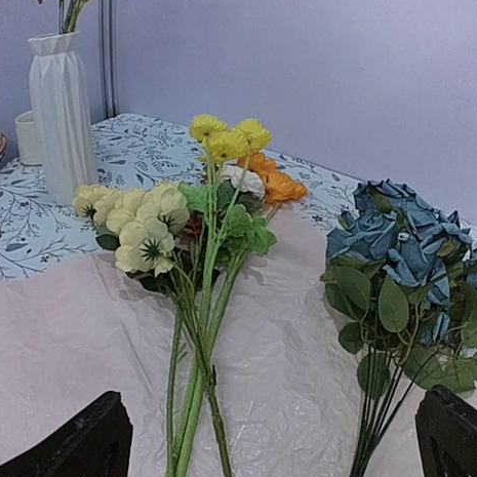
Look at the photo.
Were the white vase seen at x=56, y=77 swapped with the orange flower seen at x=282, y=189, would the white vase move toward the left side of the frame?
No
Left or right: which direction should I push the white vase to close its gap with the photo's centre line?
Right
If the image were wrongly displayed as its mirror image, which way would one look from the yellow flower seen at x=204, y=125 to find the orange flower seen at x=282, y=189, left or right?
Left
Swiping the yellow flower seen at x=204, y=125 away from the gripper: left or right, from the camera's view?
Left
